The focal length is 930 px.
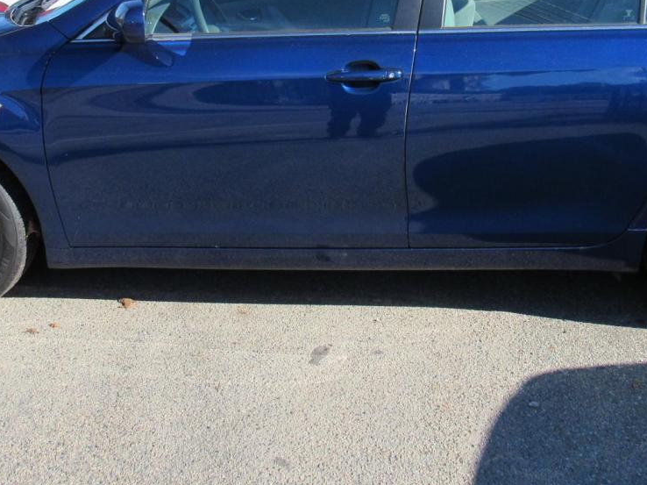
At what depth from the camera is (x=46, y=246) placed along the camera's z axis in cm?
370

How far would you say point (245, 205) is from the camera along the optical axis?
3561mm

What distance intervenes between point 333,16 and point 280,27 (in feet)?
0.69

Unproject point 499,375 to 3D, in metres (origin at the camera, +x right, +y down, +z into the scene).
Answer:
(0.64, 0.48, 3.39)

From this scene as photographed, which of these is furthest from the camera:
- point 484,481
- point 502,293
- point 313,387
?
point 502,293

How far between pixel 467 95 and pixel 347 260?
0.81 meters

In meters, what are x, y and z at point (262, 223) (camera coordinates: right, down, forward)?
(-0.23, -0.08, 3.59)

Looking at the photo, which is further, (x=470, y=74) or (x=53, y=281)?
(x=53, y=281)

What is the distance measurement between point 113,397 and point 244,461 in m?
0.60

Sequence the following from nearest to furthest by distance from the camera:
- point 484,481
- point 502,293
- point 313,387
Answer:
1. point 484,481
2. point 313,387
3. point 502,293

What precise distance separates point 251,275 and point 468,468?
64.5 inches

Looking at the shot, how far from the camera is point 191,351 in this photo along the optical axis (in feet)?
11.7

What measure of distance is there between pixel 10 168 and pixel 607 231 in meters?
2.32

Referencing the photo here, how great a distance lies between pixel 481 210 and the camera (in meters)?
3.56

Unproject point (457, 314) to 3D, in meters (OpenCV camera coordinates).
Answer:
(0.56, 0.30, 3.88)

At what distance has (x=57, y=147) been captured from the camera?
350 cm

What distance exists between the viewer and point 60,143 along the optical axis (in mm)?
3500

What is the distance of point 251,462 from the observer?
2.92 meters

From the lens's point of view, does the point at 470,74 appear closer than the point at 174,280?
Yes

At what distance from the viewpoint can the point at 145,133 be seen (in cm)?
347

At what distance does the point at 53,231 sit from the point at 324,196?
1.08 m

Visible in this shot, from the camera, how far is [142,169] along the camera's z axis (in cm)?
352

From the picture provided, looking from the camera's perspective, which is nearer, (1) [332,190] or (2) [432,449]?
(2) [432,449]
